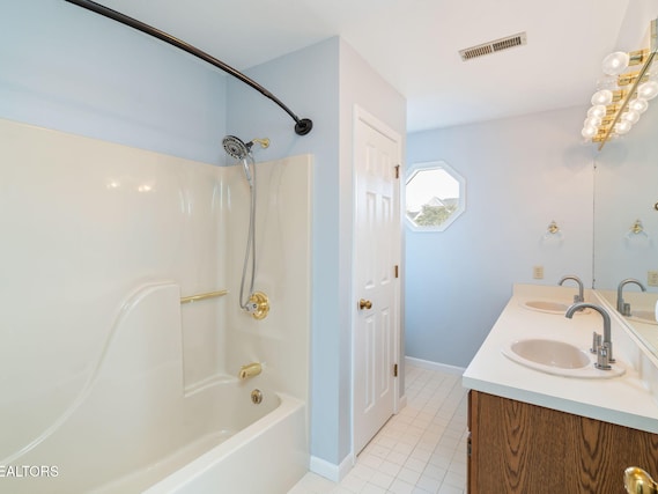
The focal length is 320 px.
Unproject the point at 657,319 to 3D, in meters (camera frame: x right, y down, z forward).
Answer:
(1.08, 0.24, 1.06)

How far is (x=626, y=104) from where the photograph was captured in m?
1.64

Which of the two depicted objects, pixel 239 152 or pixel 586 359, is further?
pixel 239 152

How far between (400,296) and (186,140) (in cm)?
192

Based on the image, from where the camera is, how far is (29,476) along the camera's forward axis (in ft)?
4.32

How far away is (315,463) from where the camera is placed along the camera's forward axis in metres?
1.83

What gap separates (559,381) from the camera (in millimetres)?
1184

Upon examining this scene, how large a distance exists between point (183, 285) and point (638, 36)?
2620 mm

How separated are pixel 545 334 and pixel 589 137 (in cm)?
157

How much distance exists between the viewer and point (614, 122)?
6.26 feet

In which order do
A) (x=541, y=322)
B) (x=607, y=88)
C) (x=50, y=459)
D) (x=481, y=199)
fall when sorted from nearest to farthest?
(x=50, y=459) < (x=607, y=88) < (x=541, y=322) < (x=481, y=199)

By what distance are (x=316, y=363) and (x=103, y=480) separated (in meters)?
1.17

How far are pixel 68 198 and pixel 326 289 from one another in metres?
1.36

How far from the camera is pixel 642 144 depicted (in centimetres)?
144

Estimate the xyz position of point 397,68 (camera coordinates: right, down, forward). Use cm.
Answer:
(46, -120, 214)

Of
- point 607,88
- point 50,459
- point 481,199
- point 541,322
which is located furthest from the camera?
point 481,199

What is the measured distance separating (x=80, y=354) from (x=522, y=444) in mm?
1937

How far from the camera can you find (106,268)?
63.5 inches

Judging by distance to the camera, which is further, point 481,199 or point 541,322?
point 481,199

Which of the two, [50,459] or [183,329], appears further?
[183,329]

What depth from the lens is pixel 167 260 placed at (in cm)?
189

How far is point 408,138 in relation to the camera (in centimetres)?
352

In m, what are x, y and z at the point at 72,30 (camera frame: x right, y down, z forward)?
(-1.25, -1.05, 1.51)
